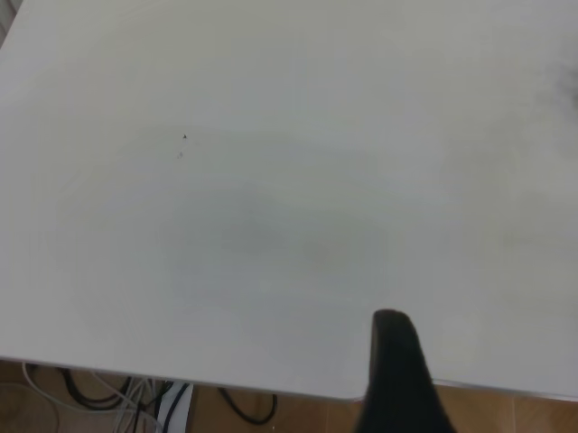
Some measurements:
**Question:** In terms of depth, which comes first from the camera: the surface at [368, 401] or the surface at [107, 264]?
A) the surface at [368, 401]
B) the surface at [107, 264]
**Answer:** A

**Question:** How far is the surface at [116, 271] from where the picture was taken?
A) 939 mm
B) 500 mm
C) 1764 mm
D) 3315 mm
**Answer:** B

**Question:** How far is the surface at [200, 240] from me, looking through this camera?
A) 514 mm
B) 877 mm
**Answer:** A

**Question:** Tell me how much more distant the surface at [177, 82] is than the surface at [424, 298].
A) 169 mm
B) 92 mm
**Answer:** B

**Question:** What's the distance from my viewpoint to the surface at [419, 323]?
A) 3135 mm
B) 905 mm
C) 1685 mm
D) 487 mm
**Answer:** D

